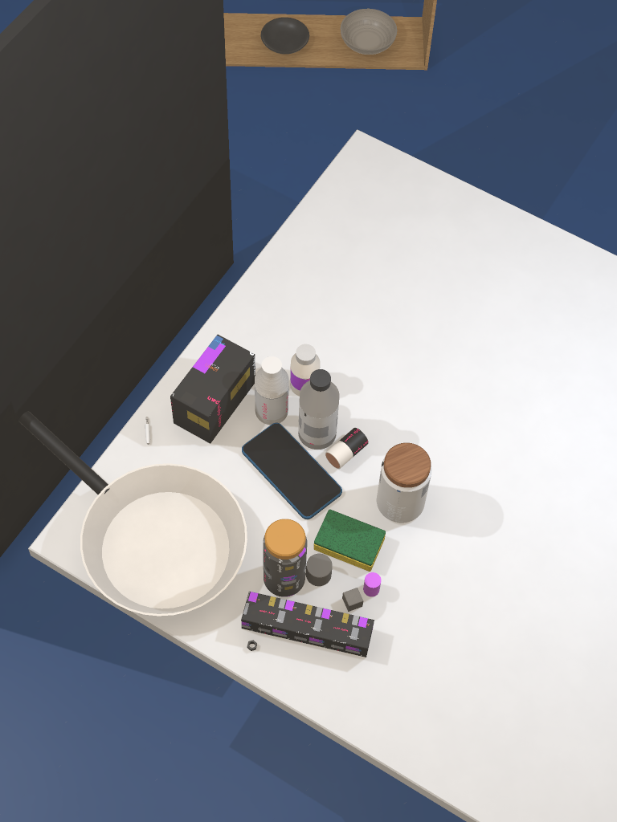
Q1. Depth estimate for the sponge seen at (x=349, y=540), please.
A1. The sponge seen at (x=349, y=540) sits about 6.7 ft away.

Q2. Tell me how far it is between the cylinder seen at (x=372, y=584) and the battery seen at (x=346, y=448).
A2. 0.7 ft

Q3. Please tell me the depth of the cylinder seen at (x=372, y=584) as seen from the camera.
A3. Depth: 6.6 ft.

